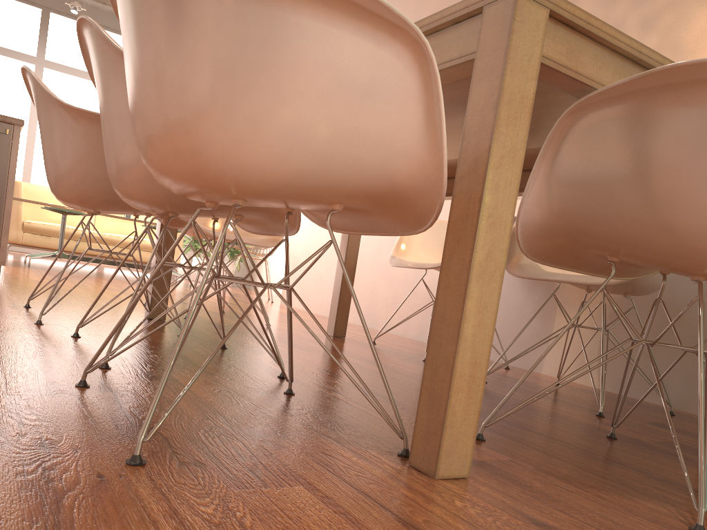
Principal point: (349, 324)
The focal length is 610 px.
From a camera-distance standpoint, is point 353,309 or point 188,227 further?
point 353,309

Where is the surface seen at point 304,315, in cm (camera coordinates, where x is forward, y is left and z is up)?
(450, 33, 6)

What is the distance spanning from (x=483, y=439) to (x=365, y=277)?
312 centimetres

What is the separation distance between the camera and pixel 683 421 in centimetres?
212

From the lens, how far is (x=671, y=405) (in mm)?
2229

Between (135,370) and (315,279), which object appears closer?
(135,370)

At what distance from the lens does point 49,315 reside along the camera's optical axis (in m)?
2.29

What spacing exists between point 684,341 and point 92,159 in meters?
2.31

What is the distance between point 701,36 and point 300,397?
7.43 feet

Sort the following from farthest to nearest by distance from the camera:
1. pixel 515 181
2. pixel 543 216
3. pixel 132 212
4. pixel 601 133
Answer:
pixel 132 212 > pixel 543 216 > pixel 601 133 > pixel 515 181

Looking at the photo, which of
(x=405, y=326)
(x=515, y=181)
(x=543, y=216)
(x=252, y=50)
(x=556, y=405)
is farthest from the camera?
(x=405, y=326)

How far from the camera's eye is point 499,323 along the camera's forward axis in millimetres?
3252

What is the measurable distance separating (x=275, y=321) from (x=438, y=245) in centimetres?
106

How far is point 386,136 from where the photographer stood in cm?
99

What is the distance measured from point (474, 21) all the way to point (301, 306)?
13.9 feet

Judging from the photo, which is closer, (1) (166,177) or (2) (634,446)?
(1) (166,177)

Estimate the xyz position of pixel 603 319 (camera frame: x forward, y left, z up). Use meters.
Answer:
(2.07, -0.87, 0.01)

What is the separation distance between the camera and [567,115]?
1.15 metres

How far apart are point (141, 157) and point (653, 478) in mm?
1167

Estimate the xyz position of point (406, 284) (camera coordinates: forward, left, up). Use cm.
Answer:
(398, -37, 26)

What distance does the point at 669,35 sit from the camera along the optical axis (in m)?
2.58

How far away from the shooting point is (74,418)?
1.03 m

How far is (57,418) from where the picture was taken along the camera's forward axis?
101cm
